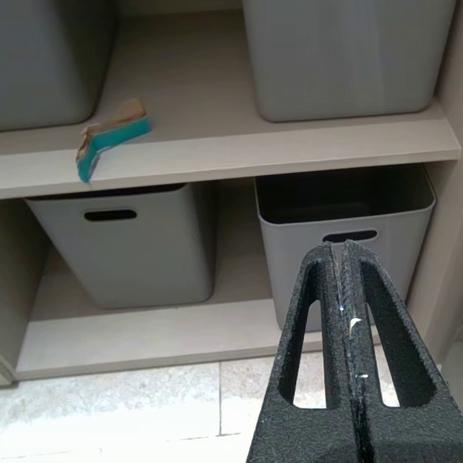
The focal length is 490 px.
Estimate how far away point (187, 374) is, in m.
0.896
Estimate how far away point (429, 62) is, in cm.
57.1
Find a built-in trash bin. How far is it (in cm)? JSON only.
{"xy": [385, 195], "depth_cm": 91.1}
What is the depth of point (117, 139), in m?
0.606
